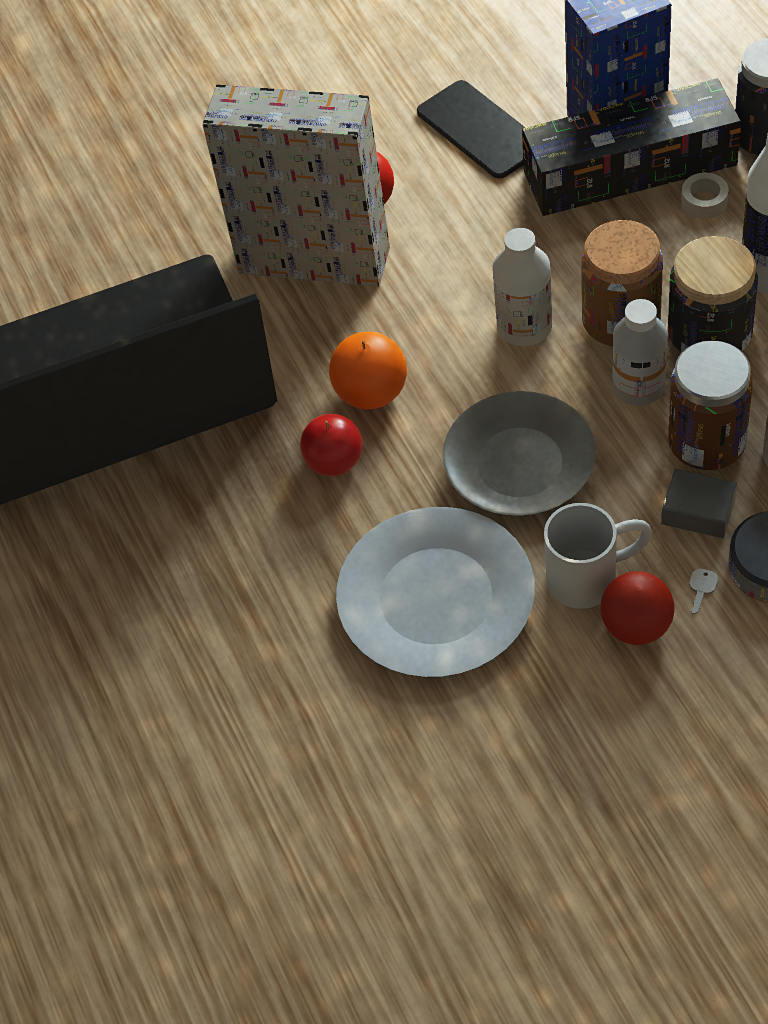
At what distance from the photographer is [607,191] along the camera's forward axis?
2.01 m

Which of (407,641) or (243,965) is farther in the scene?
(407,641)

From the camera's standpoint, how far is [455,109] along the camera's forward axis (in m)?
2.10

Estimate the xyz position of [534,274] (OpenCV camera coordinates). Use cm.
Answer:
(14.8, -23.4, 183.8)

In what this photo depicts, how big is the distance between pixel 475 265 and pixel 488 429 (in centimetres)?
22.3

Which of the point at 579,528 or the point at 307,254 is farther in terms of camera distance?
the point at 307,254

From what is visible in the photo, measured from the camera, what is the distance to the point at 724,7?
7.110 feet

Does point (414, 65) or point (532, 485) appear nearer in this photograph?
point (532, 485)

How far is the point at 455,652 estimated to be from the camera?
1.71m

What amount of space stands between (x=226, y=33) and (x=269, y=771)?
3.207 feet

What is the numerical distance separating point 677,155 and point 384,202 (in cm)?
31.7

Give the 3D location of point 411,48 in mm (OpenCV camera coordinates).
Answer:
(32, -541, 2180)

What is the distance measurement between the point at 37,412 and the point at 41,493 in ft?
0.50

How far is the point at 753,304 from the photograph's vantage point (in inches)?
72.29

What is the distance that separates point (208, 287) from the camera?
1.99 m

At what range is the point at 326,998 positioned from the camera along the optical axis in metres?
1.55

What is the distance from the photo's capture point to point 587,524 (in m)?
1.73
